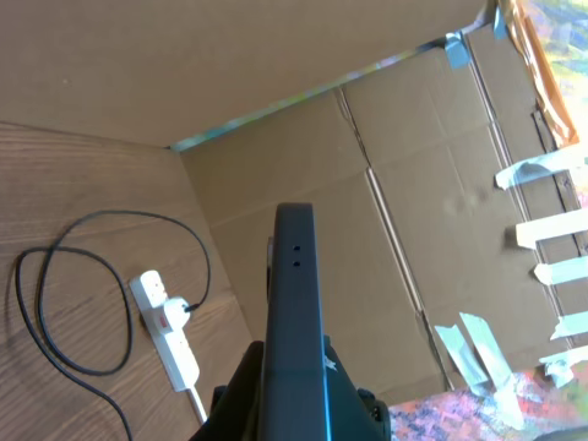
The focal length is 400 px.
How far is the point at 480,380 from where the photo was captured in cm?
96.4

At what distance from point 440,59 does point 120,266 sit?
80.7cm

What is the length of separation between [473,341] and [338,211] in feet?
1.492

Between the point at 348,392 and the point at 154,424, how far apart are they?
2.060 feet

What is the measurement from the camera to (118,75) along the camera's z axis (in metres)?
0.521

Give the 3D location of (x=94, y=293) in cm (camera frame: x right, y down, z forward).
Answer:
(-28.4, 10.4, 56.9)

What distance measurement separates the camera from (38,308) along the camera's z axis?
47.1 centimetres

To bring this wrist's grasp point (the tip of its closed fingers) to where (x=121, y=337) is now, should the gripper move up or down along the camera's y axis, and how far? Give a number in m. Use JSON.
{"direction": "down", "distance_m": 0.139}

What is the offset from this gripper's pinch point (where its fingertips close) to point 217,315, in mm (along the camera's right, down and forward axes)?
(-174, 182, 813)

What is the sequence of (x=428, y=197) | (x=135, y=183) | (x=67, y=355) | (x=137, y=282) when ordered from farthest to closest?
(x=428, y=197) → (x=135, y=183) → (x=137, y=282) → (x=67, y=355)

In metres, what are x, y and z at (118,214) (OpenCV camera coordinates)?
(-0.304, -0.010, 0.690)

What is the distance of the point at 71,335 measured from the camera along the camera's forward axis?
0.504 metres

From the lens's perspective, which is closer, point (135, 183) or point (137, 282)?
point (137, 282)

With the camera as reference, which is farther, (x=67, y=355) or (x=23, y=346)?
(x=67, y=355)

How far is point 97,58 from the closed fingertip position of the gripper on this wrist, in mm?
489

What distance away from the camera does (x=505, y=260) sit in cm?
92.8

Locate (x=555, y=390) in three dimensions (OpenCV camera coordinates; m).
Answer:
(0.634, 0.412, 0.947)

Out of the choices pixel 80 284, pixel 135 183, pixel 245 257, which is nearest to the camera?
pixel 80 284

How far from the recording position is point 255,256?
102.8cm

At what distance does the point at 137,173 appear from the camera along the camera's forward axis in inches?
31.52

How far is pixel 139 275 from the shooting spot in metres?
0.687

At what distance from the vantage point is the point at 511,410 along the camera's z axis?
0.969 metres

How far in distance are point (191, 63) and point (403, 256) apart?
65.3 centimetres

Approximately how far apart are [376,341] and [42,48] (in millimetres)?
892

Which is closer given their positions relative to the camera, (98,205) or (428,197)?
(98,205)

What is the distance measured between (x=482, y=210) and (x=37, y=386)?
89.8 centimetres

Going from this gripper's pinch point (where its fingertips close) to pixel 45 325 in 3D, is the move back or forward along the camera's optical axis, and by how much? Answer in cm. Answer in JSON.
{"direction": "forward", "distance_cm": 37.9}
